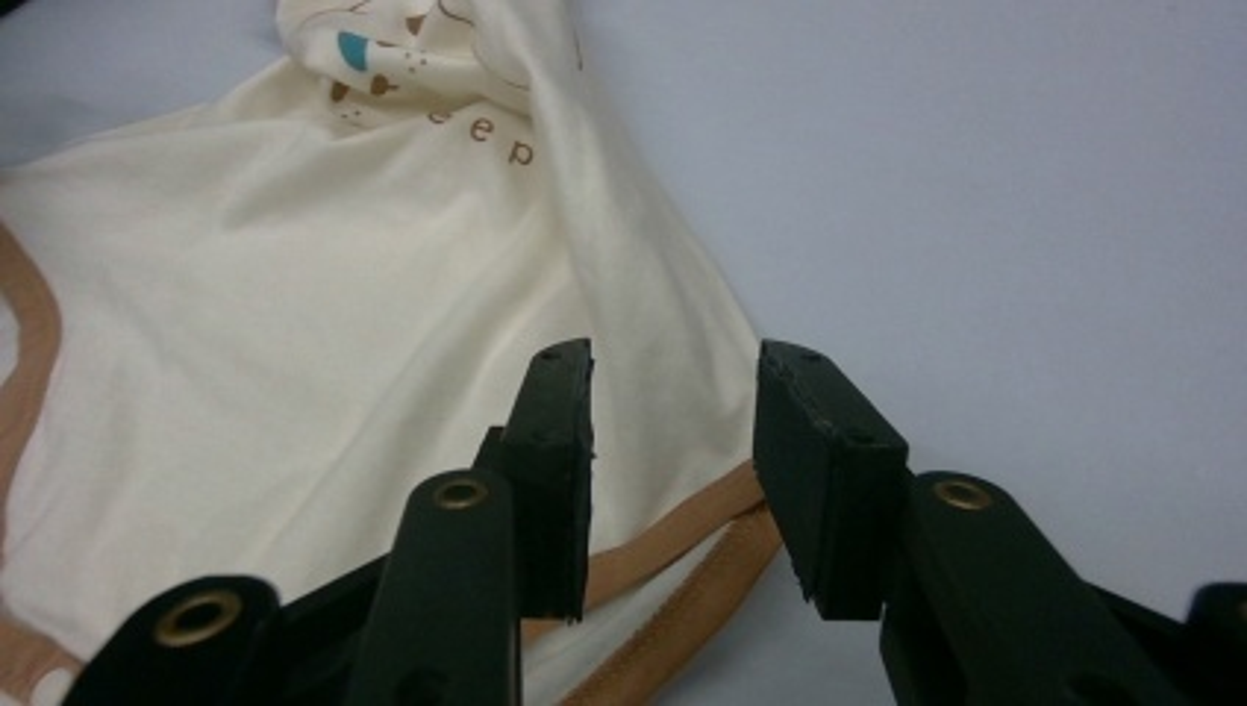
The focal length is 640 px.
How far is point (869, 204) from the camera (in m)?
0.193
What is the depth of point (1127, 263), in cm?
17.5
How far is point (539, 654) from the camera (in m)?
0.137
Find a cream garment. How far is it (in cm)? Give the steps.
Location: (319, 248)
Endpoints: (64, 354), (683, 226)
Size in the image = sqrt((683 - 64)^2 + (354 - 226)^2) = 632 px
True size: about 19.1 cm
Distance = focal length * true size / size in the image = 640 * 19.1 / 632 = 19.3 cm
